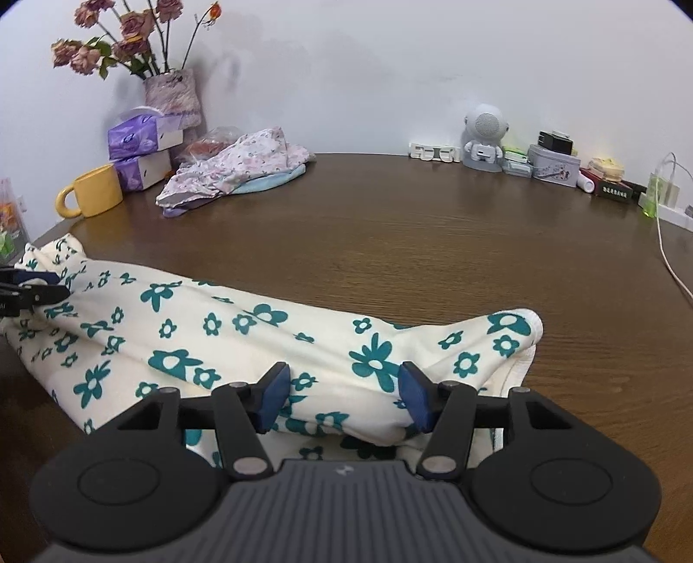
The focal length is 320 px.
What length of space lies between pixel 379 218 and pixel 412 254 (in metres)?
0.087

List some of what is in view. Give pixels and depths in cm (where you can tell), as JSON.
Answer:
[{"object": "green bottle", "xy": [650, 202]}, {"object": "white cable", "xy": [665, 261]}, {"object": "patterned tin", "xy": [555, 167], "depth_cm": 51.1}]

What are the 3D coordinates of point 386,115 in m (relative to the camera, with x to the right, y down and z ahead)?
(0.083, -0.376, 0.603)

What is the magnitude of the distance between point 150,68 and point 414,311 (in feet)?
2.492

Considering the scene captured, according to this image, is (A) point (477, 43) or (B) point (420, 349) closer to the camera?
(B) point (420, 349)

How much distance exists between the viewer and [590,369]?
0.560 feet

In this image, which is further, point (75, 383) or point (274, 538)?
point (75, 383)

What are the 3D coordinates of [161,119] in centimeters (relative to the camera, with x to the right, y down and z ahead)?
(-35.1, -33.3, 47.9)

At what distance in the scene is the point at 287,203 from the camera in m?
0.407

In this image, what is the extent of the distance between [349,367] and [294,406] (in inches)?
1.33

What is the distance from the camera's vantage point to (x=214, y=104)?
642 millimetres

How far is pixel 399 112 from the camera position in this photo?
1.947 feet

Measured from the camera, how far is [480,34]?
17.67 inches

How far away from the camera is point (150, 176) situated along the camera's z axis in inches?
21.40

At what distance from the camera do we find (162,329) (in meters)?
0.169

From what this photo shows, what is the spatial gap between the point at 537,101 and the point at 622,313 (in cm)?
53.2

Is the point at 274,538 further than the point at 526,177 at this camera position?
No

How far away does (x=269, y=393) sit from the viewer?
0.104m
